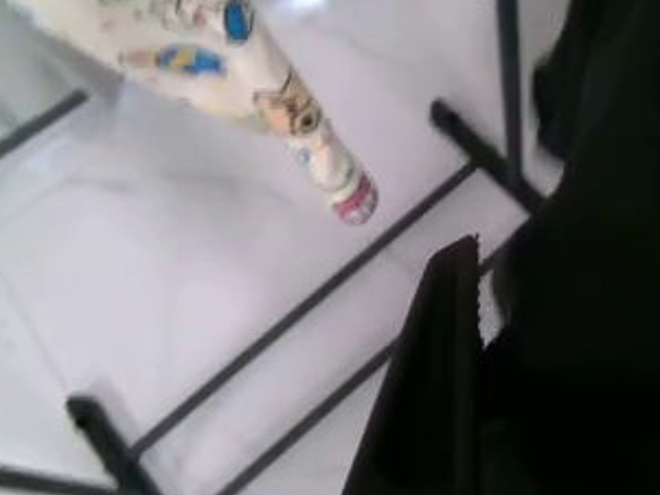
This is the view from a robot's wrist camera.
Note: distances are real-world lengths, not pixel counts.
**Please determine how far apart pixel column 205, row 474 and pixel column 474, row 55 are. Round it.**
32 inches

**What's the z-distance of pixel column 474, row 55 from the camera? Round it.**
48 inches

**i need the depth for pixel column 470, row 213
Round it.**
44 inches

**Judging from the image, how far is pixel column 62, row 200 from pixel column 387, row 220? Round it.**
22 inches

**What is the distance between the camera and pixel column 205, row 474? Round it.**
41 inches

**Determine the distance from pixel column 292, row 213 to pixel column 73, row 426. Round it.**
18 inches

